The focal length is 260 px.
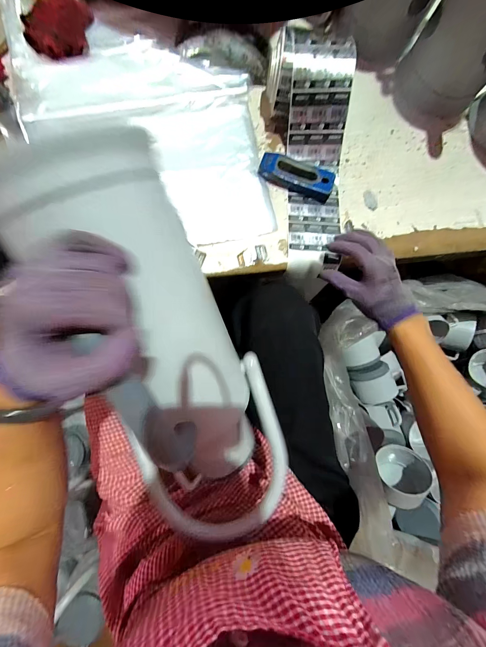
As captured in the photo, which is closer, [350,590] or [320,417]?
[350,590]

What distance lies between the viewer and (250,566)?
0.854ft

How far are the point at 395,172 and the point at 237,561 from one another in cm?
67.4

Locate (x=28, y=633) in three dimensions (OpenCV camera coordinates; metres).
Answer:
(-0.163, 0.235, 0.200)

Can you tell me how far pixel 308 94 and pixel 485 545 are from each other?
63.2cm

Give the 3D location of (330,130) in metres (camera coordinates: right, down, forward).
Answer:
(0.158, -0.351, 0.479)

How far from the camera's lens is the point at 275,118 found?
0.483 m

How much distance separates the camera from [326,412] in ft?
1.591

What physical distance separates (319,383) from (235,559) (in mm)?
285

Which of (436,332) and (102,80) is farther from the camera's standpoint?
(436,332)

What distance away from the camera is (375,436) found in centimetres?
57.3

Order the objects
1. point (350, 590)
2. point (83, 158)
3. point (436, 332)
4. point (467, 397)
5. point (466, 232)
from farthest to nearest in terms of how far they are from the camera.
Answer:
point (436, 332) → point (466, 232) → point (467, 397) → point (350, 590) → point (83, 158)

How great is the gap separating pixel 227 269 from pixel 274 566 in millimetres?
394

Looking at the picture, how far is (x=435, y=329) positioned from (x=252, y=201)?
548 mm

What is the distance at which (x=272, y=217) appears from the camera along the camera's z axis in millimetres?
481

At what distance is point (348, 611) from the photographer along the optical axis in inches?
8.28

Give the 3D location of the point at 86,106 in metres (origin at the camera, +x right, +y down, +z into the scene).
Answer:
(-0.263, -0.366, 0.444)

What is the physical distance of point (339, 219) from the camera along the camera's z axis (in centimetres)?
49.9

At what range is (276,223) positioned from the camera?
482mm

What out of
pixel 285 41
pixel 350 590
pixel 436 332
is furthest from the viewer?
pixel 436 332

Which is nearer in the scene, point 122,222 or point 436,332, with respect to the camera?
point 122,222

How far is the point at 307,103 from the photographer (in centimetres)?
45.6
